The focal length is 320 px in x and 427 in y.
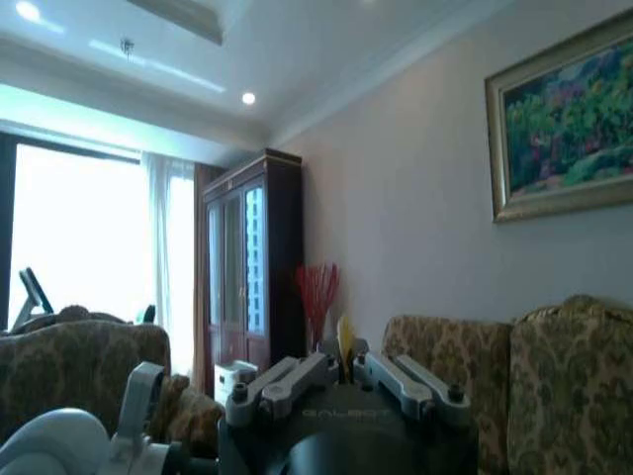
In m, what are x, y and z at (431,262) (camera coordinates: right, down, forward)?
(0.754, 0.103, 2.169)

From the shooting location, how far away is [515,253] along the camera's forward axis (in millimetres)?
1788

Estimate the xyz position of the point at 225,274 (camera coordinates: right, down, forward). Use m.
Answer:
(-1.055, 0.269, 3.586)

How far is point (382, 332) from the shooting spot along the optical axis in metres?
2.445

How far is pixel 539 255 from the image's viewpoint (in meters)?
1.703

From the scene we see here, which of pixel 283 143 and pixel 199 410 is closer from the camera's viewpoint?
pixel 199 410

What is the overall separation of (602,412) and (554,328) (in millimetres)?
284

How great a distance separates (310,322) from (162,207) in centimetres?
236.1

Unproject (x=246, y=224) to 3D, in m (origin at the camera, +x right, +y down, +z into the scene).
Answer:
(-0.740, -0.139, 3.271)

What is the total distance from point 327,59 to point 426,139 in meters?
1.047

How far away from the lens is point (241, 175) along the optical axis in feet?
10.867

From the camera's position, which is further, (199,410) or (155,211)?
(155,211)

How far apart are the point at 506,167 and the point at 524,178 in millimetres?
105

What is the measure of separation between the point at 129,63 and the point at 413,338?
113.01 inches

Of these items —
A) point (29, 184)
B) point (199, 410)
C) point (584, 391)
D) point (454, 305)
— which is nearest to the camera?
point (584, 391)

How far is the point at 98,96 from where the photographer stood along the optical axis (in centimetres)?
288.9

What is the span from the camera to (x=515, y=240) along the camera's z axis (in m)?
1.791

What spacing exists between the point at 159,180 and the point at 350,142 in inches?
100.32

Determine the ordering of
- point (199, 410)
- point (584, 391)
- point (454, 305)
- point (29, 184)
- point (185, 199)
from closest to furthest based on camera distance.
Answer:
point (584, 391) < point (199, 410) < point (454, 305) < point (29, 184) < point (185, 199)

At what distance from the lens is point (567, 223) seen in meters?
1.619

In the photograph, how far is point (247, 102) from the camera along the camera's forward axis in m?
3.372

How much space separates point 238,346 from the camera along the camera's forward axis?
3283 mm
